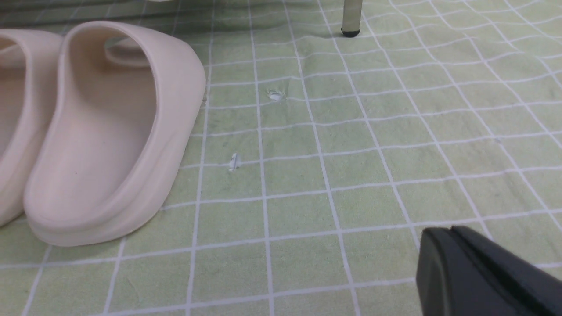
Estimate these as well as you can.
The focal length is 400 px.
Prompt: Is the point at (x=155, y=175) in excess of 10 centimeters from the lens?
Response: Yes

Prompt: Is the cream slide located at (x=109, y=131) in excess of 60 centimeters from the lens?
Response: No

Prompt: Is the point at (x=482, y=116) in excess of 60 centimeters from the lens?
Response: No

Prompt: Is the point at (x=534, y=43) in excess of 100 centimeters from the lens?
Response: No

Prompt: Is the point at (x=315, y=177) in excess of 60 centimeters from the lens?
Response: No

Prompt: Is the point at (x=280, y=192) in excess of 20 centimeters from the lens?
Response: Yes

